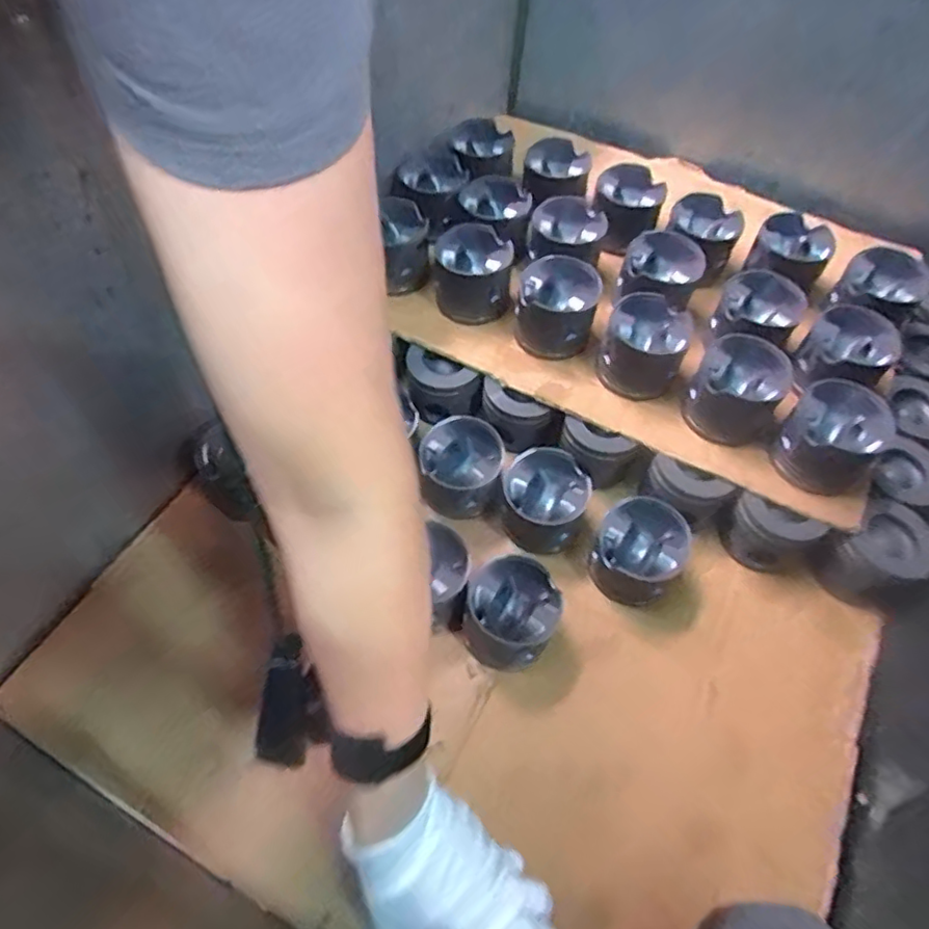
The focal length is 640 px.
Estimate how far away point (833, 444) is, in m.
0.606
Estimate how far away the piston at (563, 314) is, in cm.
72.8
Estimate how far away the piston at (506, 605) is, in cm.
62.1
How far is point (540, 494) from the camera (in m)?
0.659
